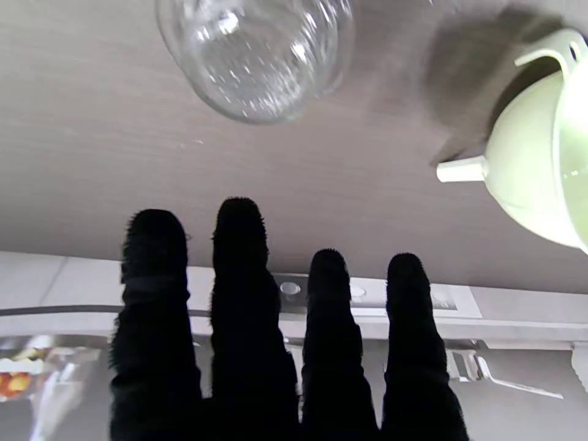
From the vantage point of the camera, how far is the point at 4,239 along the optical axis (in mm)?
415

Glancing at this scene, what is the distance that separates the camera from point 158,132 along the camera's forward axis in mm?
253

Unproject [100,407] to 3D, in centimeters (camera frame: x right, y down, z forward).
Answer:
(-21.2, 20.5, 37.9)

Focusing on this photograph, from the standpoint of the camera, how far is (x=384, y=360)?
0.450m

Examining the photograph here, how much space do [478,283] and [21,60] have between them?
0.585 meters

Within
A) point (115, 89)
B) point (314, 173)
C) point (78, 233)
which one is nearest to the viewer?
point (115, 89)

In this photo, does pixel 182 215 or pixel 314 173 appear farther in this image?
pixel 182 215

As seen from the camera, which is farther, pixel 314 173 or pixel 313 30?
pixel 314 173

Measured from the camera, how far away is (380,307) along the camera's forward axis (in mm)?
493

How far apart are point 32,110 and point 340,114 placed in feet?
0.699

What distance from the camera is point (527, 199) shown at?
0.177 metres

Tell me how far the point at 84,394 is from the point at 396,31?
1.526 ft

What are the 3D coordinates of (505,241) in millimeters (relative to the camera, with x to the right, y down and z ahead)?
(259, 26, 396)

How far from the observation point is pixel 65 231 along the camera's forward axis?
0.396 m

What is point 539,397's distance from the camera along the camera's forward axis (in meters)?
0.450

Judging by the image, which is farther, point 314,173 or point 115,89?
point 314,173

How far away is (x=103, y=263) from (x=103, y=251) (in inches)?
1.18

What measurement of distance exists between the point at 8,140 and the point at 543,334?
27.98 inches

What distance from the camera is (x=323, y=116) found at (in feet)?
0.767

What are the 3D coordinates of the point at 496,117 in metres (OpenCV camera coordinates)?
(0.145, -0.073, 0.230)

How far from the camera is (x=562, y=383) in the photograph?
46.8 cm

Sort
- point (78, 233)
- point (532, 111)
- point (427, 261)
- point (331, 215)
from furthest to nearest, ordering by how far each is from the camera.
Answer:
point (427, 261), point (78, 233), point (331, 215), point (532, 111)

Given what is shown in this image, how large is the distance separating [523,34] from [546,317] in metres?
0.536
